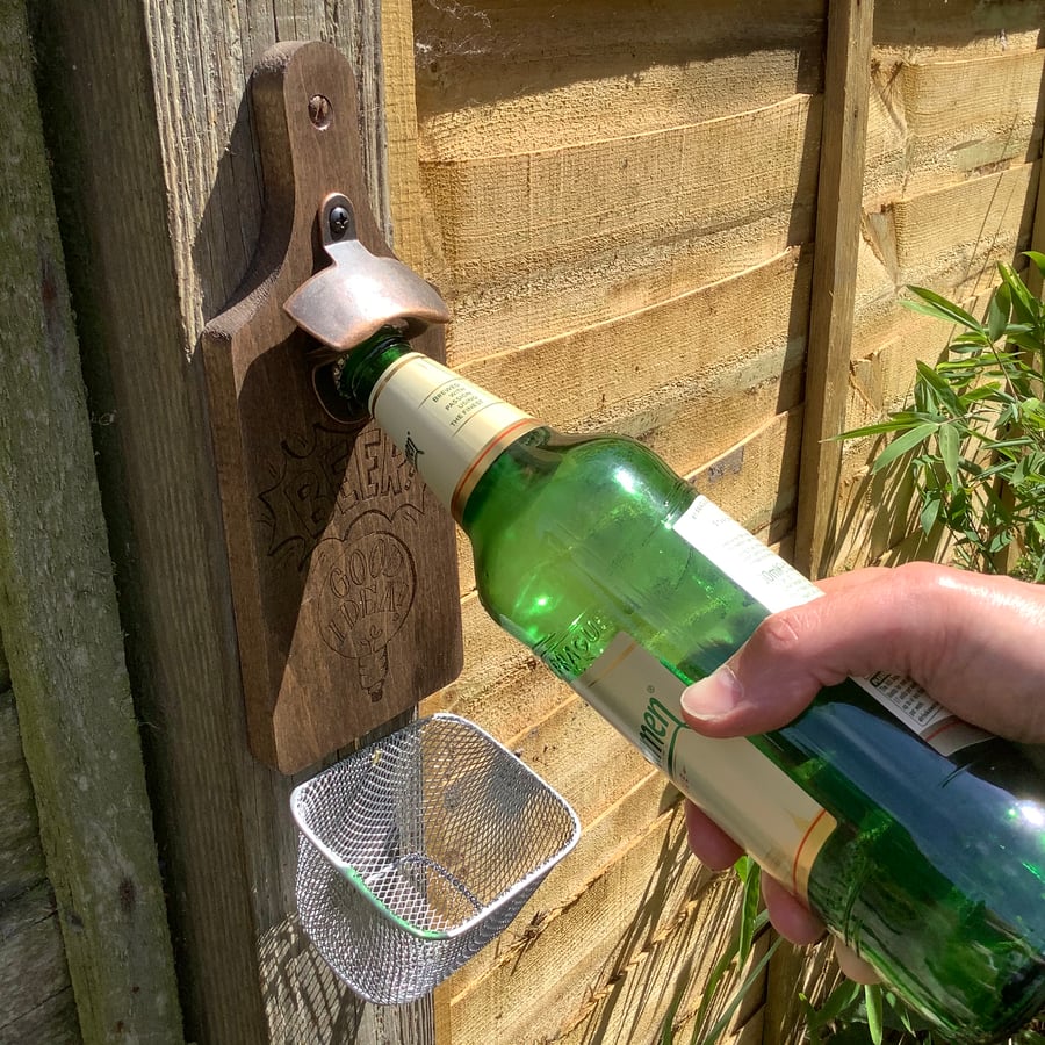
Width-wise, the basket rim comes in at 9.8cm.
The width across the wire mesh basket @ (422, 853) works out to 10.7cm.
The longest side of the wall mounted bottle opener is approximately 24.0cm.
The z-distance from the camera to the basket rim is 56.8cm.
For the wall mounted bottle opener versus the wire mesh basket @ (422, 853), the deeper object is the wire mesh basket.
